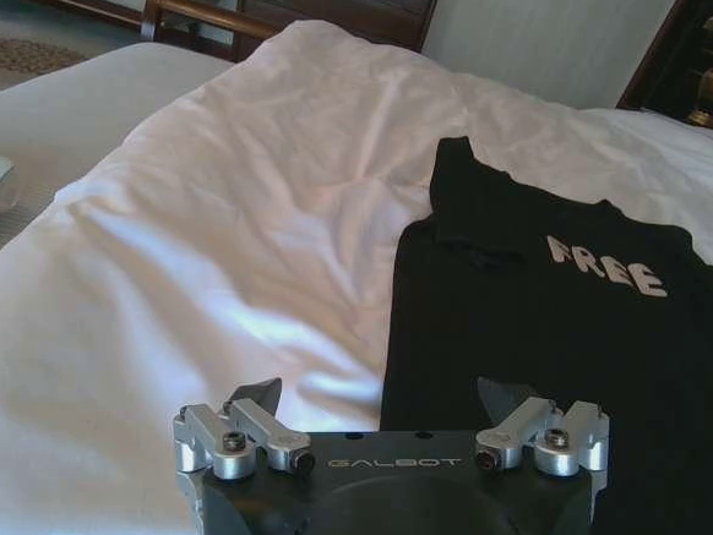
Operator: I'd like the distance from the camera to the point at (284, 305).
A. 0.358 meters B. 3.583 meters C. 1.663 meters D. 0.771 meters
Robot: A.
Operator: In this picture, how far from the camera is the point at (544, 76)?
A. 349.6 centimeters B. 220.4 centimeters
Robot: A.
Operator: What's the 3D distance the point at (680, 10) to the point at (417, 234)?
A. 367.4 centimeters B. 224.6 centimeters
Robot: A.
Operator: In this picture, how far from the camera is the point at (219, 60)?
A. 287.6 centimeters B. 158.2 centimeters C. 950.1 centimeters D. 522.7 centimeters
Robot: B.
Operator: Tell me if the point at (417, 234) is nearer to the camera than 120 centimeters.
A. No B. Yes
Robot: B.
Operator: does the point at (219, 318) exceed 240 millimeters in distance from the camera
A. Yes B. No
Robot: A.
